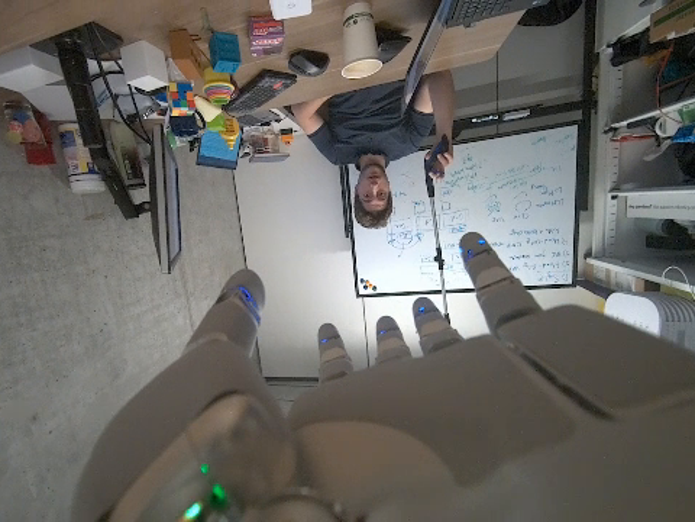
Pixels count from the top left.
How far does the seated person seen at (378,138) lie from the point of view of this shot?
5.1 ft
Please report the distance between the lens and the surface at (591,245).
6.4 ft
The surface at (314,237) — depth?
7.7 ft
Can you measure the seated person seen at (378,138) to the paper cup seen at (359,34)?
2.8 ft
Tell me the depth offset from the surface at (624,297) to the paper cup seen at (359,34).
-2.9 ft
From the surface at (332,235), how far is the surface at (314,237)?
0.4 ft
